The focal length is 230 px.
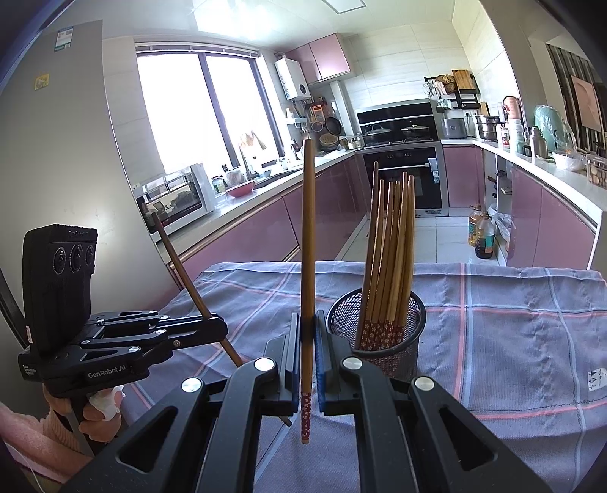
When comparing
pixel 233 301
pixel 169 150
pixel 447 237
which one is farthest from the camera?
pixel 447 237

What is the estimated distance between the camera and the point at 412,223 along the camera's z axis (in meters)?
0.197

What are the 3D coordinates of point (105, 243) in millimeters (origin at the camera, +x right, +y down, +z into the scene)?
(-498, -48, 421)

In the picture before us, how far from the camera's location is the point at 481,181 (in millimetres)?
1571

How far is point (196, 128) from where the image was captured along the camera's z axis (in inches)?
54.31

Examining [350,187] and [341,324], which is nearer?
[341,324]

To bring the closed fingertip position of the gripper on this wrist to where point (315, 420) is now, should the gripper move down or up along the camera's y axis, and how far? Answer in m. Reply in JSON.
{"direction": "down", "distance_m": 0.130}

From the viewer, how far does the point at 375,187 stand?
0.216 m

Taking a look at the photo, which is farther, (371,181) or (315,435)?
(371,181)

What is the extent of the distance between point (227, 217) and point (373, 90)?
241.6cm

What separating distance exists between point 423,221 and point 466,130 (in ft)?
3.528

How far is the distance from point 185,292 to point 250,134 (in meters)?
1.303

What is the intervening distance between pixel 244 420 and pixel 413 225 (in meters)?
0.202

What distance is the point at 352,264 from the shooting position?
0.426m

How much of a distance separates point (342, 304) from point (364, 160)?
225.5 cm

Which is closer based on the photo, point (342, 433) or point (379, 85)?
point (342, 433)

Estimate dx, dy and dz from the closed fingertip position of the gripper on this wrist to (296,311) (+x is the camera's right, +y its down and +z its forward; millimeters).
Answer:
(-16, 41, 240)

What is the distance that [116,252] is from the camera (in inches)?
17.69

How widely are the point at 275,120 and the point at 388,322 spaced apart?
8.090ft

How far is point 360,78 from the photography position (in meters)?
2.035

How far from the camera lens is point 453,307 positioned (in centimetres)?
26.6

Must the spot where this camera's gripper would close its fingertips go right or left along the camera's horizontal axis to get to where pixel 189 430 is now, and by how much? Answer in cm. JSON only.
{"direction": "left", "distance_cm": 3.4}

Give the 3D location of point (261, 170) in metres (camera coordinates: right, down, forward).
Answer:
(-0.343, -0.728, 1.709)

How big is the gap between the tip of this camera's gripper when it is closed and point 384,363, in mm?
84

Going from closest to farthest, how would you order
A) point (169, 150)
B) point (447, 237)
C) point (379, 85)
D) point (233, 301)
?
point (233, 301)
point (169, 150)
point (447, 237)
point (379, 85)

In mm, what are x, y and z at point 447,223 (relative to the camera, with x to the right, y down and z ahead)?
(1365, -379, 1911)

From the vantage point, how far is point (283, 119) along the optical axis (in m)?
2.057
